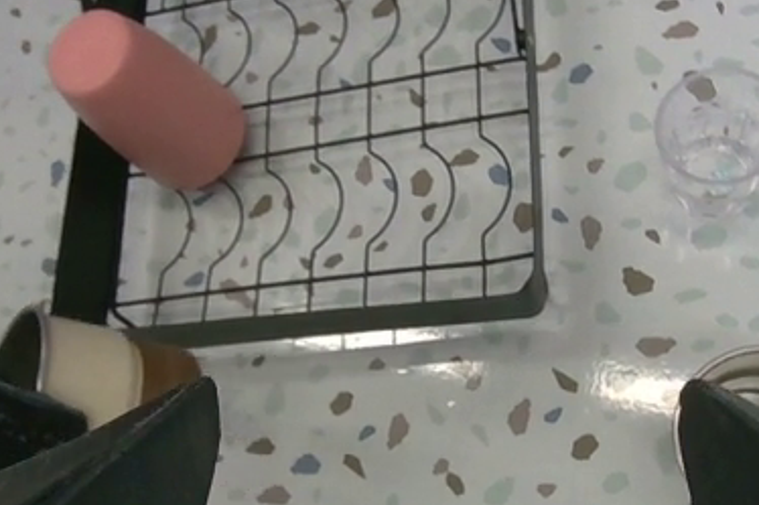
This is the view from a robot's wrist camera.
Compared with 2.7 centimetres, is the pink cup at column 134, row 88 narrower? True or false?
False
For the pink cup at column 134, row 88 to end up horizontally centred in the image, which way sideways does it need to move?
Right
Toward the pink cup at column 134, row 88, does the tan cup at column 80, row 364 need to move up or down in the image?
Up
